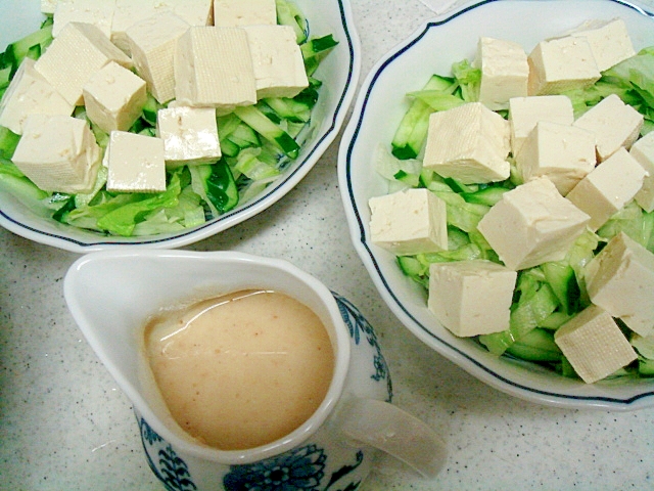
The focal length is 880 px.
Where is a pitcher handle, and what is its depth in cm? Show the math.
Position in the image: (393, 434)
Edges: (342, 406), (444, 460)
Apparent size = √((444 − 342)² + (460 − 406)²) = 115 px
Physical size ≈ 2.8 cm
Distance = focal length × physical size ÷ apparent size = 880 × 2.8 ÷ 115 = 21.4 cm
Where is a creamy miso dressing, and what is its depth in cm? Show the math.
Position in the image: (241, 367)
Edges: (151, 367), (331, 367)
Apparent size = 331 − 151 = 180 px
Physical size ≈ 4.9 cm
Distance = focal length × physical size ÷ apparent size = 880 × 4.9 ÷ 180 = 24.0 cm
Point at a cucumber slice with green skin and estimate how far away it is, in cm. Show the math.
Position in the image: (417, 122)
Edges: (398, 158), (440, 77)
Apparent size = √((440 − 398)² + (158 − 77)²) = 91 px
Physical size ≈ 3.0 cm
Distance = focal length × physical size ÷ apparent size = 880 × 3.0 ÷ 91 = 29.0 cm
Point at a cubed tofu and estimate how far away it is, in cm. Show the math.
Position in the image: (532, 225)
Edges: (484, 237), (585, 213)
Apparent size = √((585 − 484)² + (237 − 213)²) = 104 px
Physical size ≈ 2.9 cm
Distance = focal length × physical size ÷ apparent size = 880 × 2.9 ÷ 104 = 24.5 cm
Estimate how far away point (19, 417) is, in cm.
28.9
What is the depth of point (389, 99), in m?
0.286
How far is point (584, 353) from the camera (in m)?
0.245
